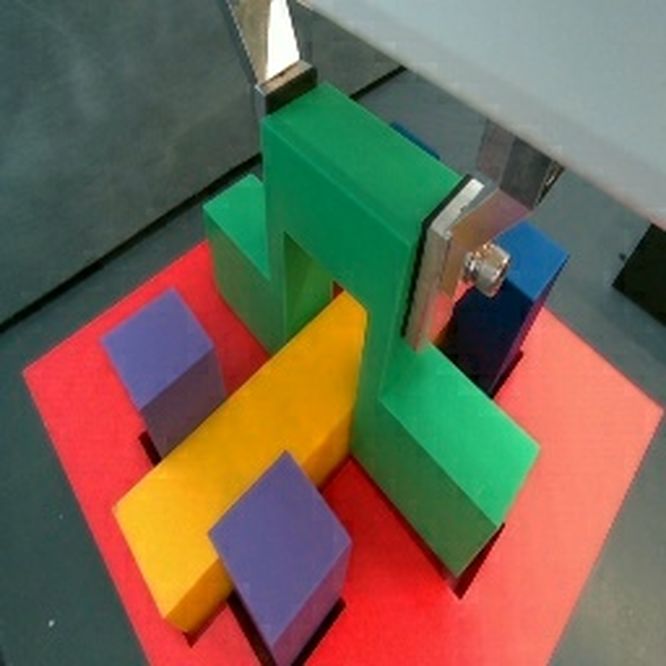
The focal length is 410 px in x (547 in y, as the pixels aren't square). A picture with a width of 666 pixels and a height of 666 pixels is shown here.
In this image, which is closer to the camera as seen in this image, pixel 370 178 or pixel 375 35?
pixel 375 35

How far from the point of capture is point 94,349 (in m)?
0.209

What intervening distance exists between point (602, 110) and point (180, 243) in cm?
31.2

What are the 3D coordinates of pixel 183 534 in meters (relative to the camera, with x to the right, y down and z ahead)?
(-0.048, 0.051, 0.138)

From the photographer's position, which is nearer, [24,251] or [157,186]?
[24,251]

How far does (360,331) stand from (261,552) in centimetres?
9.1

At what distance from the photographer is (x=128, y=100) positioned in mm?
309

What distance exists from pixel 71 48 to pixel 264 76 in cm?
24.0

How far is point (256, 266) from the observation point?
17.9cm

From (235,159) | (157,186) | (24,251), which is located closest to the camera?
(24,251)

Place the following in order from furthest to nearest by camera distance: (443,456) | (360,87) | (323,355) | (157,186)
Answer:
(360,87) > (157,186) > (323,355) > (443,456)

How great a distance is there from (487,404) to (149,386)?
12.0cm

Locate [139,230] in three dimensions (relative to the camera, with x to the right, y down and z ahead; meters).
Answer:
(-0.146, -0.062, 0.319)

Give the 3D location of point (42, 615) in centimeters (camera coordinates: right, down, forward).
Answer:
(-14.0, 10.4, 20.1)

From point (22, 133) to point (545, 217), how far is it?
406mm

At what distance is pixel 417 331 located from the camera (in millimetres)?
125

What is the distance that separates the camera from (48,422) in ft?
0.622

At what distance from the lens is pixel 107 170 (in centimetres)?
30.5

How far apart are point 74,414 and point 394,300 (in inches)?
6.34

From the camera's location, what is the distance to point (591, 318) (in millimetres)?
300

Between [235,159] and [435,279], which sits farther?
[235,159]

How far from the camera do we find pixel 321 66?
397mm

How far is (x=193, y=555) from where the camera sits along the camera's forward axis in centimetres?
13.5
